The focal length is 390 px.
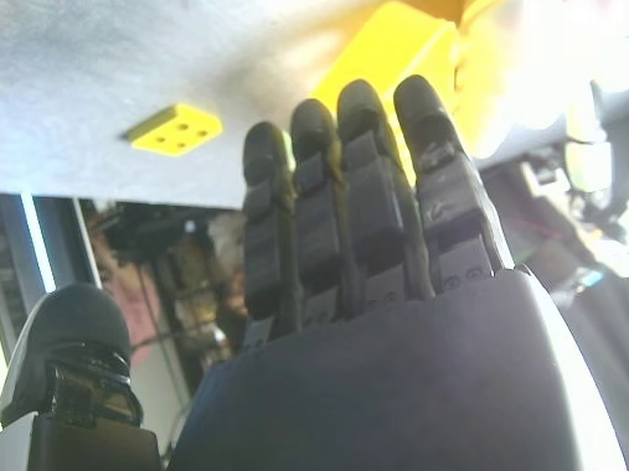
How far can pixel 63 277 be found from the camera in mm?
462

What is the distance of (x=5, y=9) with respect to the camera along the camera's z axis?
133 millimetres

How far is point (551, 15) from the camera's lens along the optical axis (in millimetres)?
171

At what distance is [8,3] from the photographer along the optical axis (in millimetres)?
131

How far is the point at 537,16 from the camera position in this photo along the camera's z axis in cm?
17.0

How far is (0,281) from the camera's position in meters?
0.411

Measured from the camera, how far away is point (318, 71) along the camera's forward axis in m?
0.237

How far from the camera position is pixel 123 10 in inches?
5.98
